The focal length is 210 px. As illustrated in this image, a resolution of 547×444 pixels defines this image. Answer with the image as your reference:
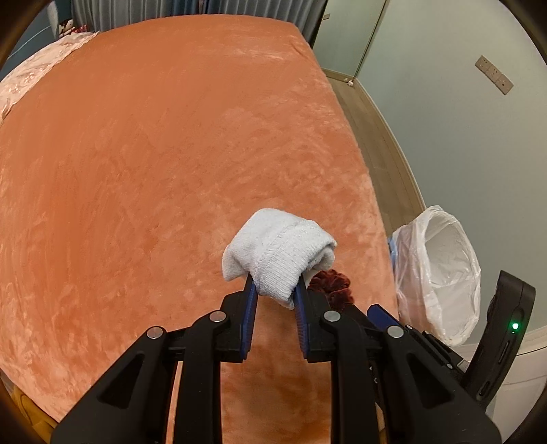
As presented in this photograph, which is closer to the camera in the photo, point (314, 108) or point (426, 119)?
point (314, 108)

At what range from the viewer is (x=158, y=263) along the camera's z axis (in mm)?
204

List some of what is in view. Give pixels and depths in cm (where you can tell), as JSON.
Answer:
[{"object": "orange plush bed cover", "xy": [154, 154], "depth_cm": 26.3}, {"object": "rolled white sock", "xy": [277, 246], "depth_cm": 11.1}, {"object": "bin", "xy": [438, 266], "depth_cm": 37.7}, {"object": "scrunchie", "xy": [332, 282], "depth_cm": 21.0}, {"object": "pale pink quilt", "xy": [31, 75]}]

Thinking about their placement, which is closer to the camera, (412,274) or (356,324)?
(356,324)

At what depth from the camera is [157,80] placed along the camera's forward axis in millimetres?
346

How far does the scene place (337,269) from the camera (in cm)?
24.4

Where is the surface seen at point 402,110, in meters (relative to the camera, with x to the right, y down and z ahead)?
(0.869, -0.754, 1.085)

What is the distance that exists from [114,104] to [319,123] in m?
0.434

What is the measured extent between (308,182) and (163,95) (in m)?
0.341

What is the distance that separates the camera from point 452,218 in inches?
12.16

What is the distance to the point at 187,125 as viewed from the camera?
11.76 inches

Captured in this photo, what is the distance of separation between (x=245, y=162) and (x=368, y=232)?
7.94 inches

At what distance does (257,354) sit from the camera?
0.604 ft

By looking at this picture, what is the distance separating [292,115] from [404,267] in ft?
1.055

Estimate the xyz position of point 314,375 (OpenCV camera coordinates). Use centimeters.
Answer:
(4.4, 16.8, 18.2)

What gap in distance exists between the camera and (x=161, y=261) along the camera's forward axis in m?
0.206

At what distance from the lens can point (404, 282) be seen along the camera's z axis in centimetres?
25.6

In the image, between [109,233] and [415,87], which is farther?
[415,87]
